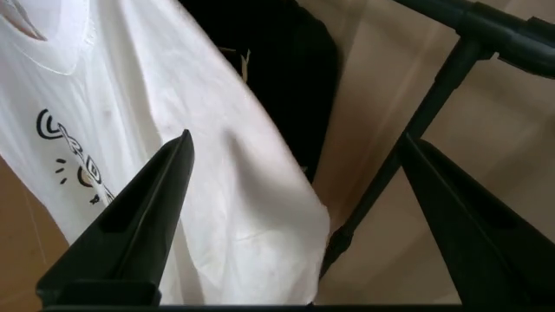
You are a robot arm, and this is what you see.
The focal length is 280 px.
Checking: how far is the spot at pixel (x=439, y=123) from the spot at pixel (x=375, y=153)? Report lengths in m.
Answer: I'd say 0.171 m.
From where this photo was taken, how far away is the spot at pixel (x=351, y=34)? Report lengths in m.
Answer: Somewhere near 0.540 m.
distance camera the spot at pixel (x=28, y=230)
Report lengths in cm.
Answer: It's 106.8 cm away.
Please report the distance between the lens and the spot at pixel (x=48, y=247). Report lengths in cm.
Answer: 105.2 cm from the camera.
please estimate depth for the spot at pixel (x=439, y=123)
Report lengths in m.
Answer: Around 0.491 m.
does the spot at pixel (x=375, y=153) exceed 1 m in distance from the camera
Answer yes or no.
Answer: no
